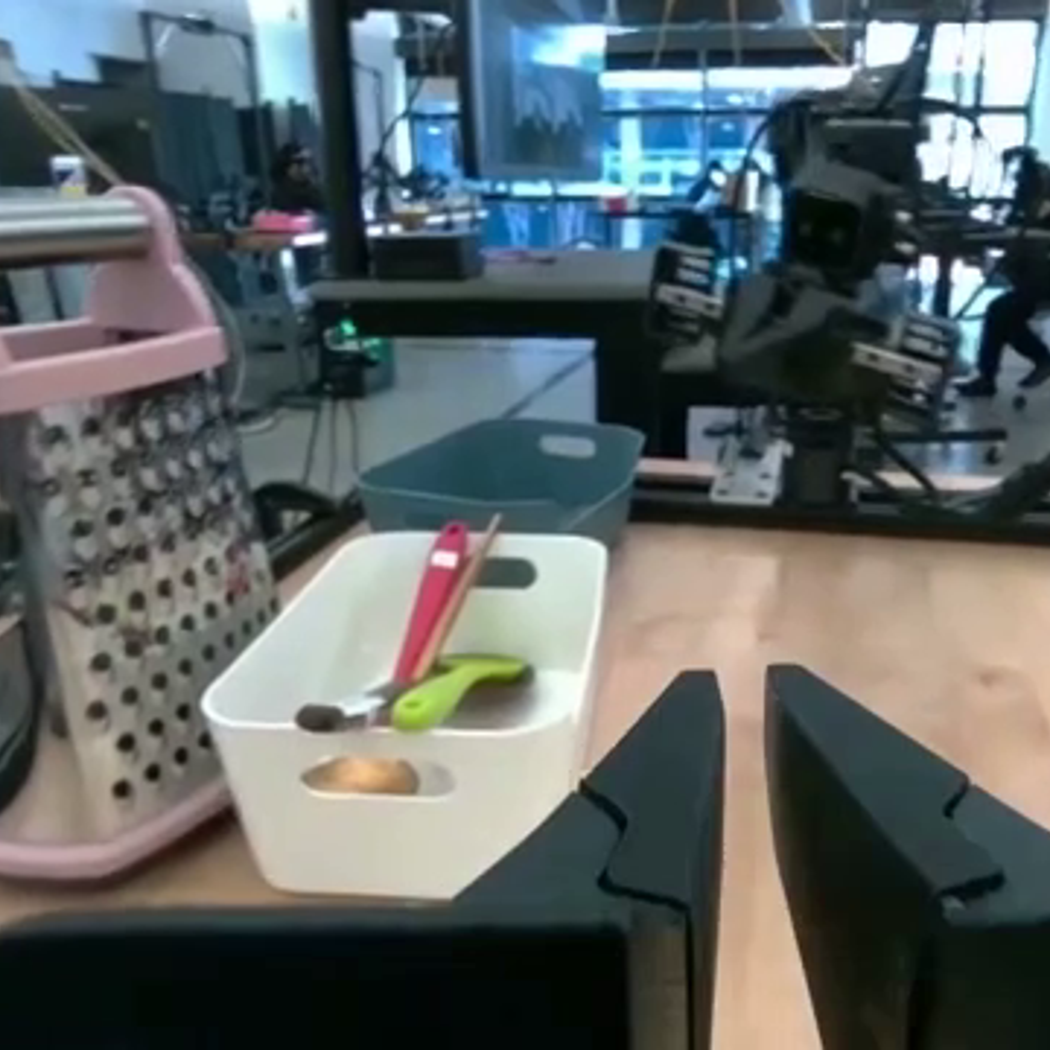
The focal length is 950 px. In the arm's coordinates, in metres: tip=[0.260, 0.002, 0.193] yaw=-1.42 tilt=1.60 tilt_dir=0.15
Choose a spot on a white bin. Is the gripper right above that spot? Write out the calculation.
White bin: at (336, 844)
Spot straight below the gripper: below the picture
Gap right in the picture ~ -0.125 m
Gap up in the picture ~ 0.202 m
Picture right, in the arm's axes = (cos(yaw), sin(yaw)) = (cos(-1.42), sin(-1.42)) = (0.150, -0.989)
Picture up, in the arm's axes = (-sin(yaw), cos(yaw)) = (0.989, 0.150)
Move = gap right * picture right + gap up * picture up = -0.125 * (0.150, -0.989) + 0.202 * (0.989, 0.150) = (0.181, 0.154) m
Target = tip + move = (0.260, 0.002) + (0.181, 0.154) = (0.441, 0.156) m
Distance to move = sqrt(0.181**2 + 0.154**2) = 0.238 m
Lined up (within 0.02 m)? 0.238 >= 0.02, so no
